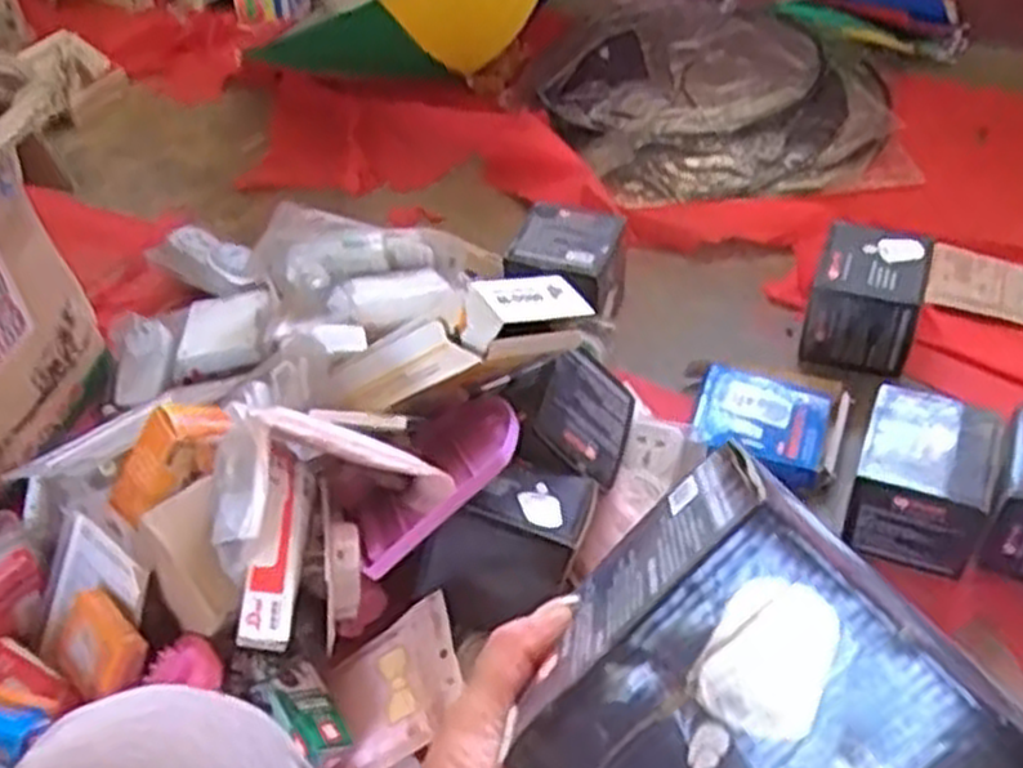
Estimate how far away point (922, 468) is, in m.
0.886
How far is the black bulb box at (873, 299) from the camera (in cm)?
111.5
